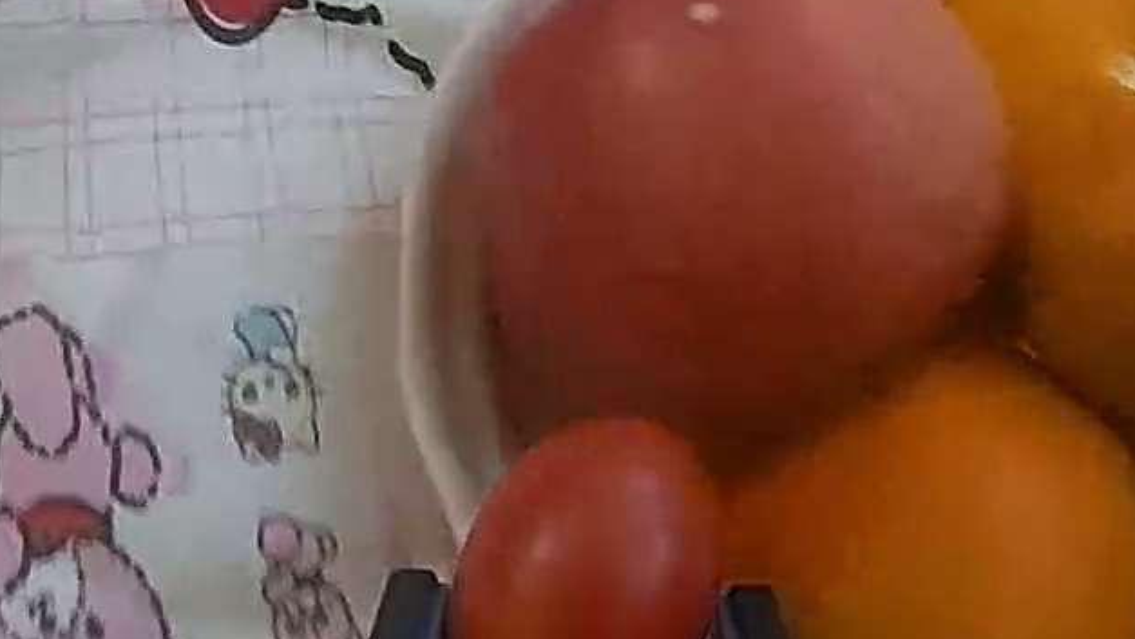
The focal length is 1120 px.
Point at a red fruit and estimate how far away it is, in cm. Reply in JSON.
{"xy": [744, 163], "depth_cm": 13.2}
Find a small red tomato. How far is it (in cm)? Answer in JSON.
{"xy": [583, 589], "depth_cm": 10.5}
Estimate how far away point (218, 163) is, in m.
0.18
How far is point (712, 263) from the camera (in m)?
0.13
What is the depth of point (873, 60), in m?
0.14
